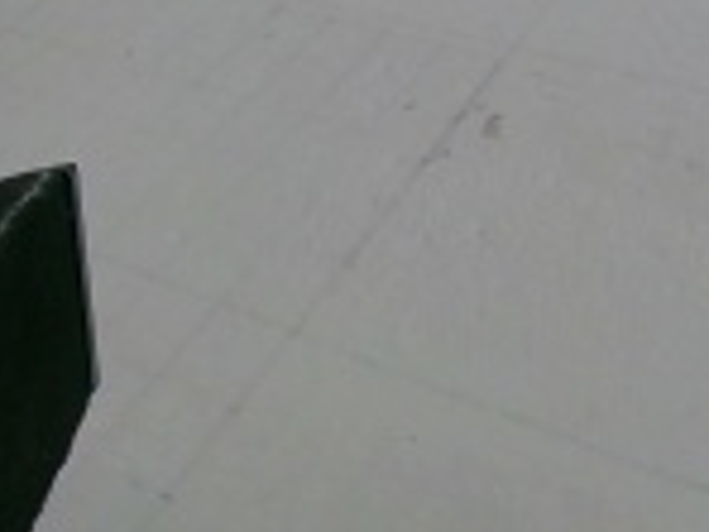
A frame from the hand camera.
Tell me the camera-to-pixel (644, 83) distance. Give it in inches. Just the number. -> 12
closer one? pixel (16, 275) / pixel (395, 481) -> pixel (16, 275)
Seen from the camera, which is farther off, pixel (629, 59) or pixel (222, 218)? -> pixel (629, 59)
